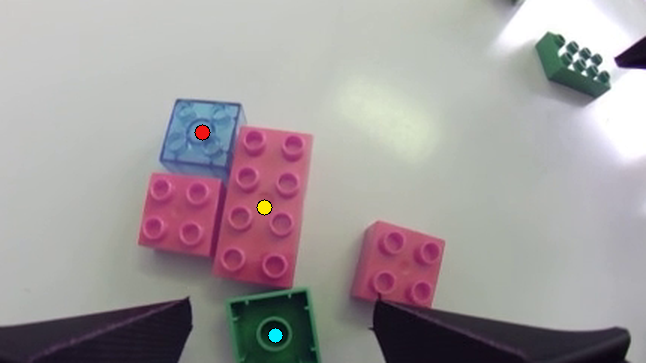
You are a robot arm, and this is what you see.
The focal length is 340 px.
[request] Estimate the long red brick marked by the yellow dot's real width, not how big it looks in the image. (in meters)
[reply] 0.031
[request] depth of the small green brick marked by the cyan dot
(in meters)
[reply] 0.126
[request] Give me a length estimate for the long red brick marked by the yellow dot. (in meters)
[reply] 0.062
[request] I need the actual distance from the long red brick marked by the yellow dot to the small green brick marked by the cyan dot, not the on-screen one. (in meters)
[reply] 0.050
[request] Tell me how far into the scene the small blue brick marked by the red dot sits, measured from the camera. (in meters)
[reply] 0.140
